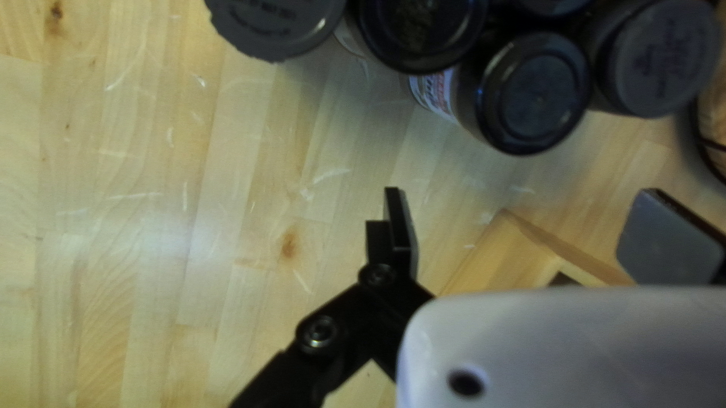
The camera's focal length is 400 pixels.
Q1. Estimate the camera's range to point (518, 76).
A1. About 135 millimetres

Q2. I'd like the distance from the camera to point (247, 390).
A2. About 92 millimetres

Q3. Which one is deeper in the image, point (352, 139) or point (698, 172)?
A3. Point (698, 172)

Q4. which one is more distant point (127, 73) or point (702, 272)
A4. Point (127, 73)

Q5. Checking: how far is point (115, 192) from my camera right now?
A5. About 235 millimetres

